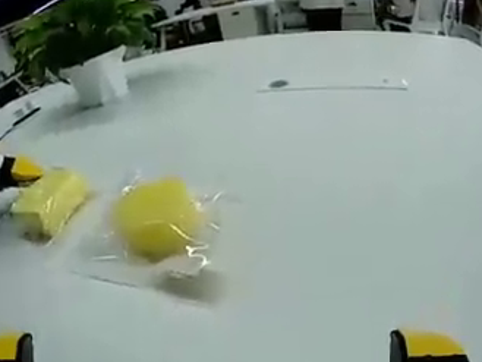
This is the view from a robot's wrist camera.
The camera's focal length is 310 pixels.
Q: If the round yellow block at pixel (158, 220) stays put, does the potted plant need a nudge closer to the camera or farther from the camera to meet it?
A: closer
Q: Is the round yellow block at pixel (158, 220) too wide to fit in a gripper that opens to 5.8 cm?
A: yes
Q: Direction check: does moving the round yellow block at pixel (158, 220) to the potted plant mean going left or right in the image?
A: left
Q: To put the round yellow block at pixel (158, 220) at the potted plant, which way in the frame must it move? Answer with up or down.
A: up
